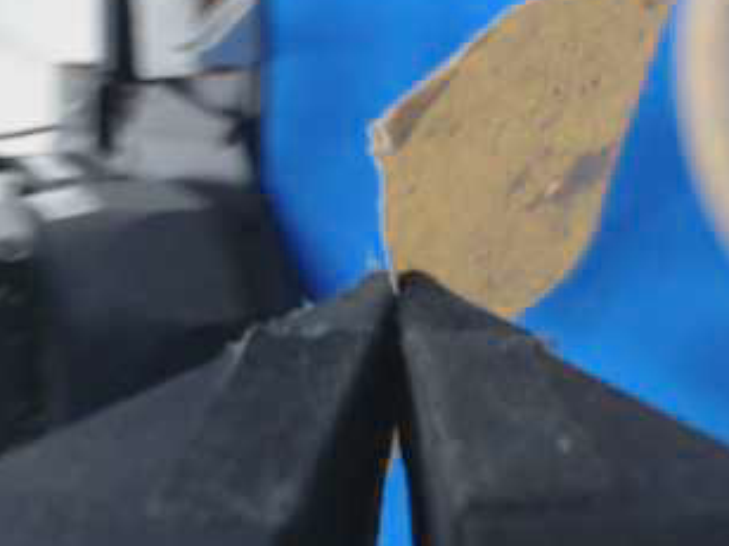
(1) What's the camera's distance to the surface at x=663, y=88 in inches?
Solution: 14.0
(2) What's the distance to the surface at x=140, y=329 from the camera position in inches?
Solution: 19.9
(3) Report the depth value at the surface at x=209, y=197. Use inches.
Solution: 21.7
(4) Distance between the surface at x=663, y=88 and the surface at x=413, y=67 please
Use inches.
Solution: 4.5
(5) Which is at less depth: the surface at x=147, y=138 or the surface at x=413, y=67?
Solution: surface at x=413, y=67
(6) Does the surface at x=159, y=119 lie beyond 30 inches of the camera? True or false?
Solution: false
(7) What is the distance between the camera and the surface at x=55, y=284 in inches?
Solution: 19.5
